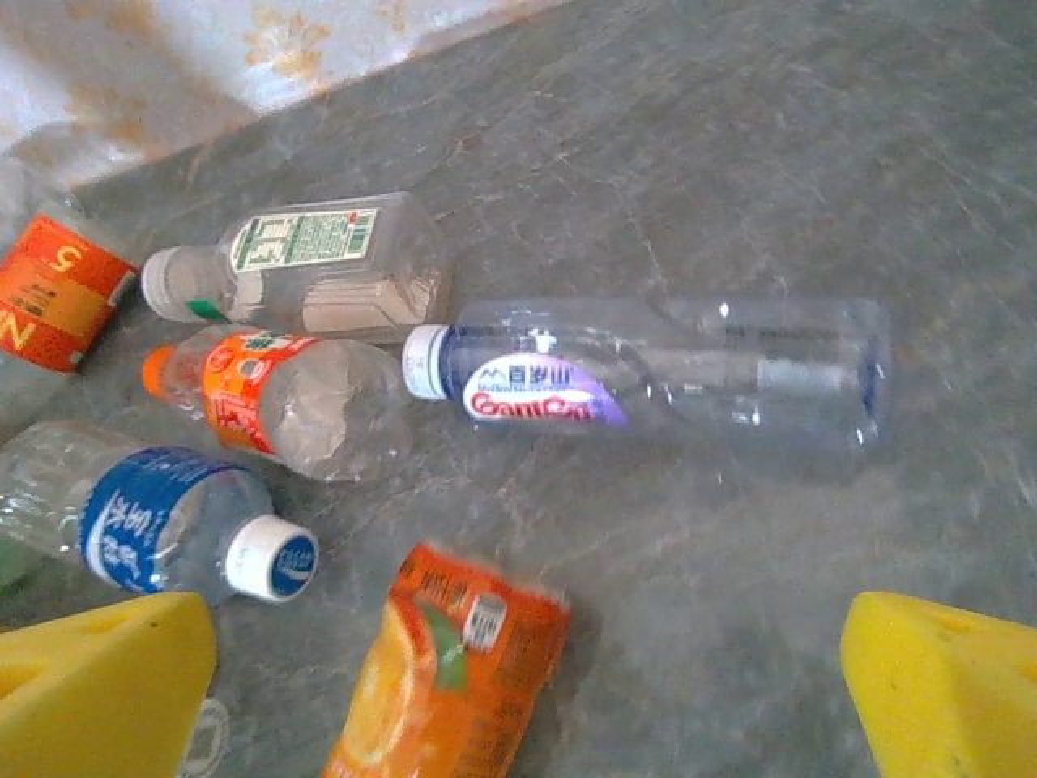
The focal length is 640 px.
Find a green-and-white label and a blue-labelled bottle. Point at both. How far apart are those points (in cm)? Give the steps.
Green-and-white label: pixel (326, 235), depth: about 28.4 cm
Blue-labelled bottle: pixel (768, 371), depth: about 21.5 cm
Gap in the image plane: about 18.3 cm
Depth gap = 28.4 - 21.5 = 6.9 cm
Total distance = sqrt(gap in the image plane^2 + depth gap^2) = sqrt(18.3^2 + 6.9^2) = 19.6 cm
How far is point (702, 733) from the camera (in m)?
0.217
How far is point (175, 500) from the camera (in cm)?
25.0
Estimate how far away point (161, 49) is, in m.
0.391
